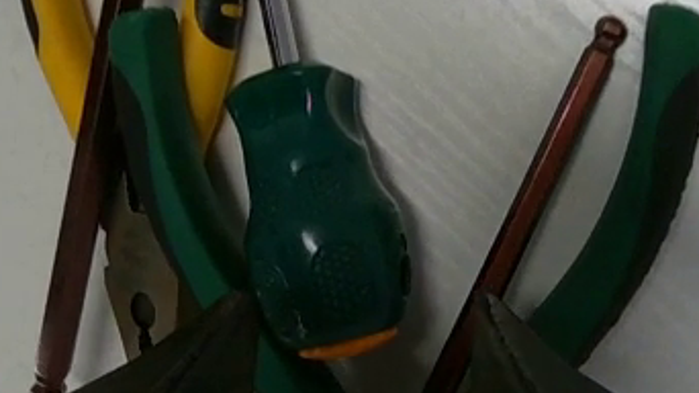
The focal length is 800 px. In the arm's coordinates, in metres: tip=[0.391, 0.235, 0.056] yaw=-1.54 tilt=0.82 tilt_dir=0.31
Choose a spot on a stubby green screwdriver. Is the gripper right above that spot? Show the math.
Stubby green screwdriver: at (323, 209)
Spot straight below the gripper: (363, 308)
Offset right in the image ≈ -0.008 m
Offset up in the image ≈ 0.018 m
Image right, in the arm's axes = (cos(yaw), sin(yaw)) = (cos(-1.54), sin(-1.54)) = (0.031, -1.000)
Image up, in the arm's axes = (-sin(yaw), cos(yaw)) = (1.000, 0.031)
Move = offset right × image right + offset up × image up = -0.008 × (0.031, -1.000) + 0.018 × (1.000, 0.031) = (0.018, 0.009) m
New position = tip + move = (0.391, 0.235) + (0.018, 0.009) = (0.409, 0.244) m
Length of the move = √(0.018² + 0.009²) = 0.02012 m
Lined up (within 0.02 m)? 0.02012 ≥ 0.02, so no
